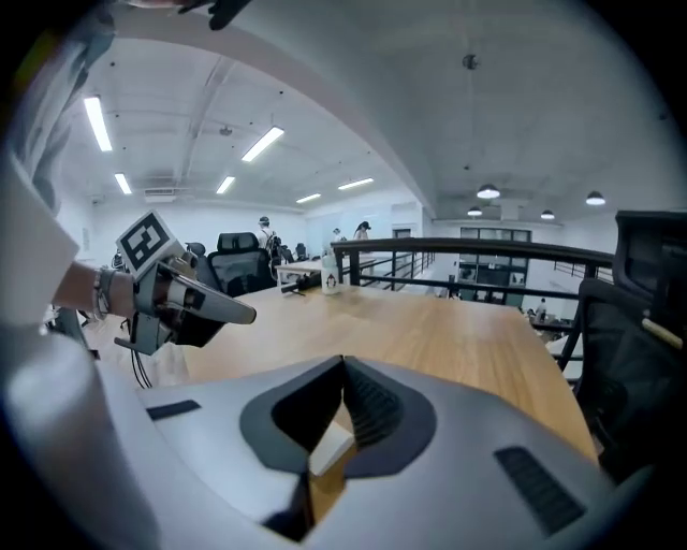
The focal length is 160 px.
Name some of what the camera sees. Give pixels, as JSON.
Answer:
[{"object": "case", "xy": [331, 449]}]

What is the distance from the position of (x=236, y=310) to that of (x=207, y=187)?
6.78 metres

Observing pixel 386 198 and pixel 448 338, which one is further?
pixel 386 198

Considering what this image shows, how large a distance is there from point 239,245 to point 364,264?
1.19 metres

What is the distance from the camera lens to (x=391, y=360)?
1.020 feet

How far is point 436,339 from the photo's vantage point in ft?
1.19

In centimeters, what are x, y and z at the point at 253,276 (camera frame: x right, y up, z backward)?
(-78.3, -2.7, -127.4)

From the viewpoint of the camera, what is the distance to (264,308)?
1.999 feet

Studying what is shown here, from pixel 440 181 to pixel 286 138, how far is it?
4459mm

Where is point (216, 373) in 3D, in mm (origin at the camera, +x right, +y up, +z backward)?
(-268, -208, -250)

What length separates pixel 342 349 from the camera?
0.36 m

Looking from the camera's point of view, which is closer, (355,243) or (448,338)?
(448,338)

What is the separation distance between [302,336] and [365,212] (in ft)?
19.18

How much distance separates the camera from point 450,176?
12.396 feet

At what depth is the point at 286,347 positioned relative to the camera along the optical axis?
1.200ft

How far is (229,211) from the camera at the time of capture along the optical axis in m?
4.72

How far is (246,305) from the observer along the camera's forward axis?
183 mm
